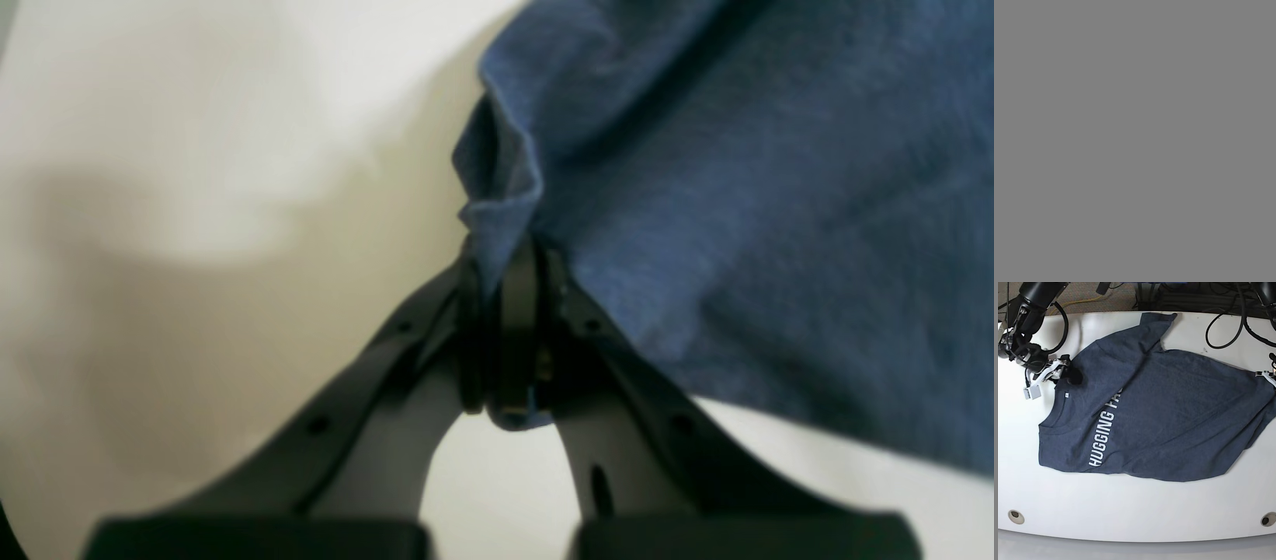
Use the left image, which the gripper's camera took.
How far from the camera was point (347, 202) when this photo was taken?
0.175 metres

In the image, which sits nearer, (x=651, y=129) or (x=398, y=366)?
(x=398, y=366)

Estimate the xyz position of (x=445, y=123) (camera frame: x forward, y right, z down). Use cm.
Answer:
(16.6, -2.4, -6.3)

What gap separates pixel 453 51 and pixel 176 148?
13.0 centimetres

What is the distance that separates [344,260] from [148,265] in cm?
10.2

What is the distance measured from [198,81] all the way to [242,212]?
0.057 meters

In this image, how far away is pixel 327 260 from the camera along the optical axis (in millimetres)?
181

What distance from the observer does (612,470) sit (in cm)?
7.1

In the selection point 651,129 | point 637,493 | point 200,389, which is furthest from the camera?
point 200,389

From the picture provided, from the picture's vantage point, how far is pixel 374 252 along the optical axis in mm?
177

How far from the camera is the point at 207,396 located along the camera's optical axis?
0.660ft

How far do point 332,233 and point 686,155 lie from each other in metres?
0.139

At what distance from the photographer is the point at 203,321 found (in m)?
0.196

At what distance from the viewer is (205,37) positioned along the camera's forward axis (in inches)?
6.89

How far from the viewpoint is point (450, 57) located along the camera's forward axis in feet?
0.537

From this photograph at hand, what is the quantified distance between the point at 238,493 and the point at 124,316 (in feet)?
0.714

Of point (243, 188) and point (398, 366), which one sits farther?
point (243, 188)

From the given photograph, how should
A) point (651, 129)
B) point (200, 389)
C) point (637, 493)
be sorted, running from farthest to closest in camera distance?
point (200, 389) → point (651, 129) → point (637, 493)

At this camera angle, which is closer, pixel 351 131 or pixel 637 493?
pixel 637 493

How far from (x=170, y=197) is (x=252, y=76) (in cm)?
6.8

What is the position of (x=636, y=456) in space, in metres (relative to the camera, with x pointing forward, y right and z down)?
(0.063, 0.020, 0.026)

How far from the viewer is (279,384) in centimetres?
19.4

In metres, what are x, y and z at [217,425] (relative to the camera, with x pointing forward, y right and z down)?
(0.202, -0.139, 0.067)
